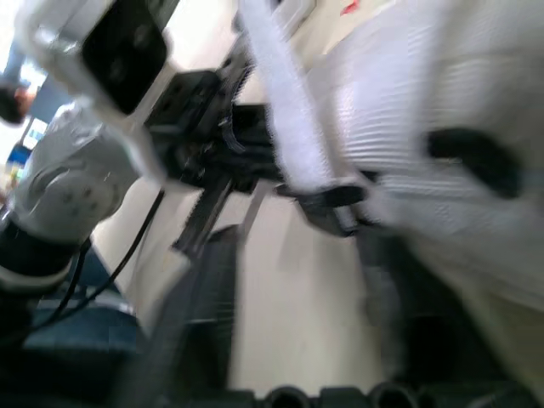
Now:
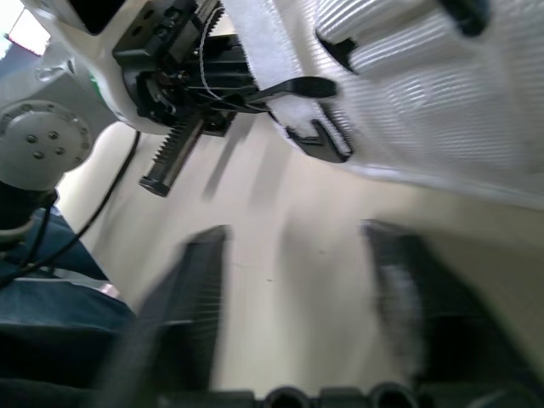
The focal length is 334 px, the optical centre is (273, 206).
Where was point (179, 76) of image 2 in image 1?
[208, 146]
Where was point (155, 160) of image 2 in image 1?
[186, 223]
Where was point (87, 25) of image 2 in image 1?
[122, 107]
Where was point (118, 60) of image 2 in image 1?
[150, 133]
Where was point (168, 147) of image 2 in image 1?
[199, 210]
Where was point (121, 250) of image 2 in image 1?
[152, 298]
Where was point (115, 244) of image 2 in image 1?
[145, 291]
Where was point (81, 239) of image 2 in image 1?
[112, 283]
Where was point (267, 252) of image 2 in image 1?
[299, 316]
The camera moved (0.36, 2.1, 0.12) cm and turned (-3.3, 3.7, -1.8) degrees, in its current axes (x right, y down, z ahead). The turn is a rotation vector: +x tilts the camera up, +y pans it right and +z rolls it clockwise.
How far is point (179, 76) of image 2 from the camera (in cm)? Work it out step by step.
Same point in image 1: (208, 146)
Lens distortion: small
Without the rotation = (208, 146) rotated by (3.3, -3.7, 1.8) degrees = (187, 122)
Parallax in y = 122 - 76 = 46 px
Pixels from centre = 122 - 206 = -84 px
Depth = (focal length * move down - pixels from centre * move ahead) / parallax = (334 * 2.1 - (-84) * 0.12) / 46 = (701.4 - (-10.08)) / 46 = 711.48 / 46 = 15.5 cm
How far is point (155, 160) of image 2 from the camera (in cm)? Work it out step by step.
Same point in image 1: (186, 223)
Lens distortion: small
Without the rotation = (186, 223) rotated by (3.3, -3.7, 1.8) degrees = (162, 201)
Parallax in y = 201 - 160 = 41 px
Pixels from centre = 201 - 206 = -5 px
Depth = (focal length * move down - pixels from centre * move ahead) / parallax = (334 * 2.1 - (-5) * 0.12) / 41 = (701.4 - (-0.6)) / 41 = 702 / 41 = 17.1 cm
